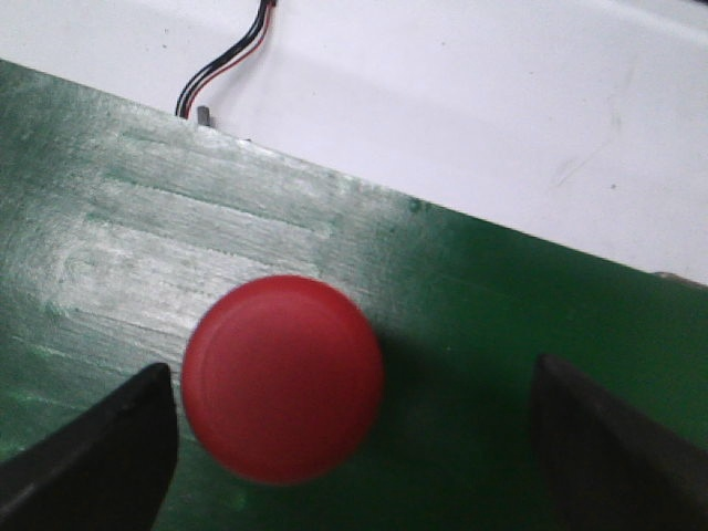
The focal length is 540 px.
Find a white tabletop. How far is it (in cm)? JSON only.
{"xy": [497, 123], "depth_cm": 27.0}
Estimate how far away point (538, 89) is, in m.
0.276
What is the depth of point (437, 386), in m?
0.177
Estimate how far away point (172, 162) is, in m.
0.186
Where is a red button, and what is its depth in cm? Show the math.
Pixel: (282, 378)
Opposite edges: (220, 463), (343, 294)
Size in the image = √((343 - 220)² + (463 - 294)²) = 209 px
Real size ≈ 4.2 cm
Distance from the camera = focal length × real size / size in the image = 540 × 4.2 / 209 = 10.9 cm
